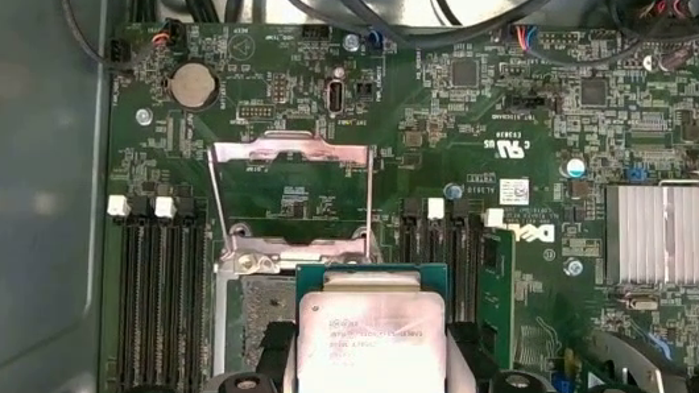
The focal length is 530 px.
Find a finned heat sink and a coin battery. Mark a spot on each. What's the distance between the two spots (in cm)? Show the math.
Finned heat sink: at (662, 235), depth ~ 22.0 cm
Coin battery: at (194, 83), depth ~ 23.4 cm
Offset across the image ~ 21.3 cm
Depth offset = 23.4 - 22.0 = 1.4 cm
Straight-line distance = sqrt(offset across the image**2 + depth offset**2) = sqrt(21.3**2 + 1.4**2) = 21.3 cm
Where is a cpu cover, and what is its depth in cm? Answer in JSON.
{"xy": [294, 148], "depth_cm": 23.6}
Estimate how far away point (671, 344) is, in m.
0.227
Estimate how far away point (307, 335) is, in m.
0.152
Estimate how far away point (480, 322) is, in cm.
22.1
